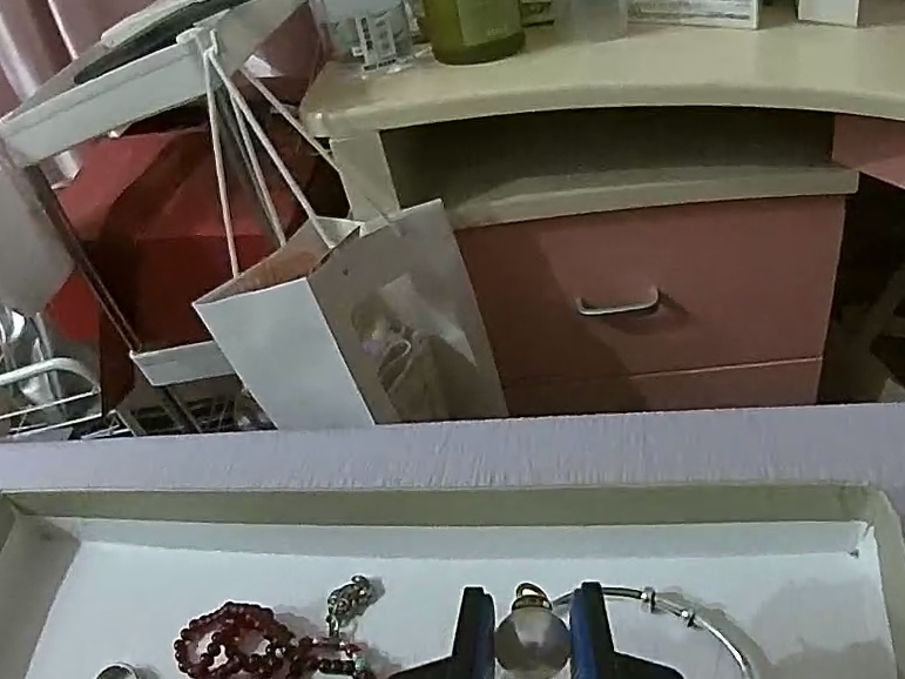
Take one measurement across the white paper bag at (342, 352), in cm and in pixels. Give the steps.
True size ≈ 19.1 cm
Edges: (245, 386), (477, 306)
Size in the image = √((477 − 245)² + (386 − 306)²) = 245 px
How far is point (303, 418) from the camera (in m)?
0.546
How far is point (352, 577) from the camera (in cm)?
20.6
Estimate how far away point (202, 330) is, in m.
0.577
